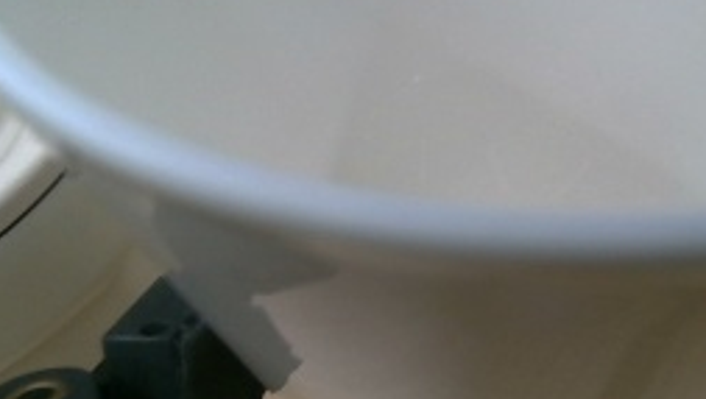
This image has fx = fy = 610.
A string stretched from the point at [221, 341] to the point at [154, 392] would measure 10 millimeters.
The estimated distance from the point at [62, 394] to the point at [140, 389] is 8 millimeters.
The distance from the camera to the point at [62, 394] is 67 millimeters.
